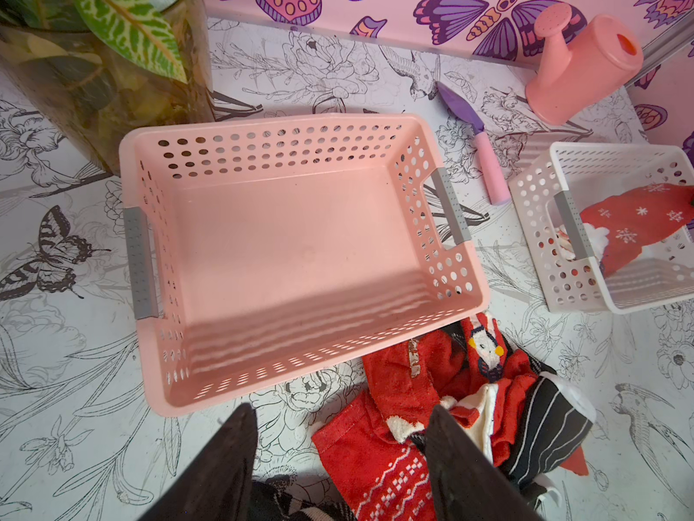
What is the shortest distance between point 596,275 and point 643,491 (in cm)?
27.4

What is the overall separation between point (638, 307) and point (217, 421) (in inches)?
18.43

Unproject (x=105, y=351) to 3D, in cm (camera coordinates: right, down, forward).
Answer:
(-21.4, 7.5, 25.7)

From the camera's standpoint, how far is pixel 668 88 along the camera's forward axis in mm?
600

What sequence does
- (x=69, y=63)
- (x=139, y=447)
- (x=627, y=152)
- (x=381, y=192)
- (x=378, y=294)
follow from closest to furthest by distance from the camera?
(x=69, y=63) < (x=139, y=447) < (x=378, y=294) < (x=381, y=192) < (x=627, y=152)

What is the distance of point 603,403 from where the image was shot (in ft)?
1.302

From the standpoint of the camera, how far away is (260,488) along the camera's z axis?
0.850ft

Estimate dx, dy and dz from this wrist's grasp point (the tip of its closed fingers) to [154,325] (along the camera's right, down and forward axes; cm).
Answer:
(-13.3, -0.6, 10.7)

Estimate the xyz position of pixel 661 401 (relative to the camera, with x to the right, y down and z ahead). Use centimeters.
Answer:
(44.9, 18.8, 42.5)

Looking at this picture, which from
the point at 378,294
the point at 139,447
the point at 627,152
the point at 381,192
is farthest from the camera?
the point at 627,152

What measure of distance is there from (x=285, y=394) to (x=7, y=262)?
0.889 ft

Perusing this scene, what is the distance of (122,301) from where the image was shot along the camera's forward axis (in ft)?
0.887

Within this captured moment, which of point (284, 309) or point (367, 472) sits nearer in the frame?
point (367, 472)

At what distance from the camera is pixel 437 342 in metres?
0.313

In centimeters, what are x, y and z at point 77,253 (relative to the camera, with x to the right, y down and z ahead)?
(-25.2, -0.6, 27.0)

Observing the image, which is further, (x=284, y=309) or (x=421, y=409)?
(x=284, y=309)

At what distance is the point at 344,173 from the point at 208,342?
0.773ft

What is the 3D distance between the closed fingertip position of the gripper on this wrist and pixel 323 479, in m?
0.236

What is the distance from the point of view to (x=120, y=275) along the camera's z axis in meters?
0.275

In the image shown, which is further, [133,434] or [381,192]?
[381,192]

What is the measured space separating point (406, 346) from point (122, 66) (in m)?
0.301

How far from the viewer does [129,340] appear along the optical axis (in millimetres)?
264

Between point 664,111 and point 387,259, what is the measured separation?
721 mm

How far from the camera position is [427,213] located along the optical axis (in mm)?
337

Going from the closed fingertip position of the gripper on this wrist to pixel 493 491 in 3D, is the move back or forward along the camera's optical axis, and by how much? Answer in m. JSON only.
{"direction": "back", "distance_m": 0.035}

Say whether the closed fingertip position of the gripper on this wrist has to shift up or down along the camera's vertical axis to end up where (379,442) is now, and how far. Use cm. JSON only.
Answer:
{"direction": "down", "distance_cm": 10.8}

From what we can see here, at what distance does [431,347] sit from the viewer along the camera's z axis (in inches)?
12.16
